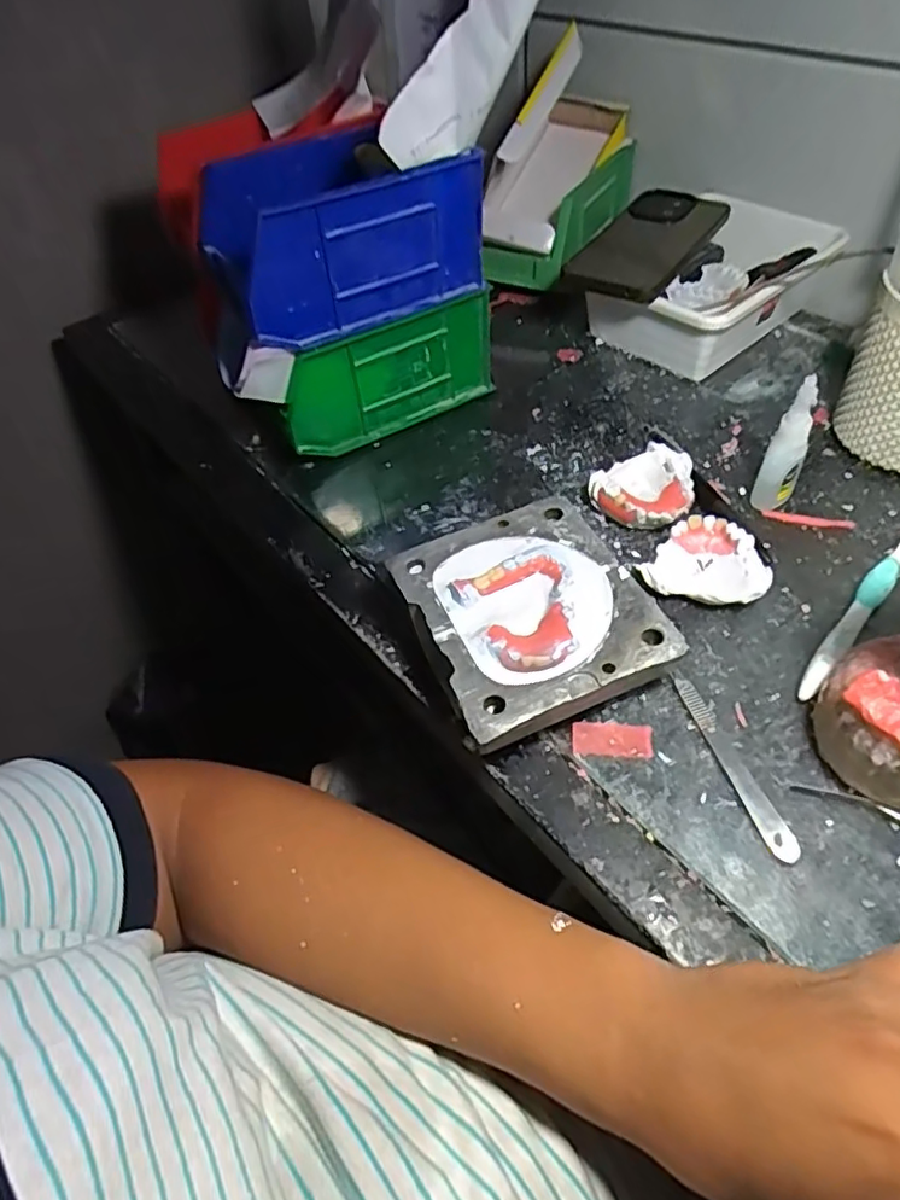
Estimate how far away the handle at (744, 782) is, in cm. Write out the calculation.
Endpoints: (672, 677), (794, 863)
Physical size ≈ 11.0 cm
Apparent size = √((794 − 672)² + (863 − 677)²) = 222 px
Focal length ≈ 690 px
Depth = focal length × physical size ÷ apparent size = 690 × 11.0 ÷ 222 = 34.2 cm
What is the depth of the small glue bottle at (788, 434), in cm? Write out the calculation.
Endpoints: (815, 373), (764, 512)
Physical size ≈ 9.1 cm
Apparent size = √((815 − 764)² + (512 − 373)²) = 148 px
Depth = focal length × physical size ÷ apparent size = 690 × 9.1 ÷ 148 = 42.4 cm
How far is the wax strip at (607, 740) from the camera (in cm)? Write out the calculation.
Endpoints: (571, 737), (652, 742)
Physical size ≈ 4.2 cm
Apparent size = √((652 − 571)² + (742 − 737)²) = 81 px
Depth = focal length × physical size ÷ apparent size = 690 × 4.2 ÷ 81 = 35.8 cm
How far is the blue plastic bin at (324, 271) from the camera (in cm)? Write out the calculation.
Endpoints: (197, 244), (482, 244)
Physical size ≈ 18.8 cm
Apparent size = 482 − 197 = 285 px
Depth = focal length × physical size ÷ apparent size = 690 × 18.8 ÷ 285 = 45.5 cm
